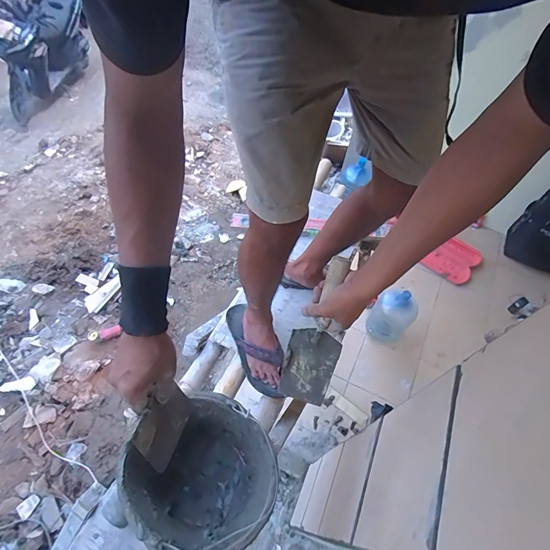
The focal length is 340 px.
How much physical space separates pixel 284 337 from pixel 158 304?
57.6 centimetres

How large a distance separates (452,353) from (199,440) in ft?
6.915

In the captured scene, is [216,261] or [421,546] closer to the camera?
[421,546]

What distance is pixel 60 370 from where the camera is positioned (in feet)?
7.145

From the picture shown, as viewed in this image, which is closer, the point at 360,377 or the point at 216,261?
the point at 360,377

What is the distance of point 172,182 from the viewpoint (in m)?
0.418

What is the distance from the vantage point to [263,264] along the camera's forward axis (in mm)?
626

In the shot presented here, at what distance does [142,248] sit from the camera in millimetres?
407

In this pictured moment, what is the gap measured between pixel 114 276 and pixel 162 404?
2447mm

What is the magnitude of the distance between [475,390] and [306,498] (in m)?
1.402

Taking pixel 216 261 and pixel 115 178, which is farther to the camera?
pixel 216 261

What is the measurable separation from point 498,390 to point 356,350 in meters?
1.965

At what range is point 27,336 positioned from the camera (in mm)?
2331

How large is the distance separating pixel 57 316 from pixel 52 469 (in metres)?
0.996

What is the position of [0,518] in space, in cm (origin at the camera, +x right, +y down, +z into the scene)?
(-141.1, 125.4, 171.5)

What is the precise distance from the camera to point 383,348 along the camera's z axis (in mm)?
2430

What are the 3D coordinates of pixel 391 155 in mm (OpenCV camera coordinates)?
(211, -217, 628)

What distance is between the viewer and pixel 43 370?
2167 mm

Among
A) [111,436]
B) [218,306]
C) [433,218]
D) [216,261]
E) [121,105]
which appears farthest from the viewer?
[216,261]

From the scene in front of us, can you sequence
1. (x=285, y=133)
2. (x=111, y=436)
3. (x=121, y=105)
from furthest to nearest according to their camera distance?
(x=111, y=436) → (x=285, y=133) → (x=121, y=105)

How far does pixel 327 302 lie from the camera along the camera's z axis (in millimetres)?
543

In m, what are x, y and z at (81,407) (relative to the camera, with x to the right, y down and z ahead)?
(-1.191, 0.820, 2.076)

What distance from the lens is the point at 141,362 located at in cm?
42.4
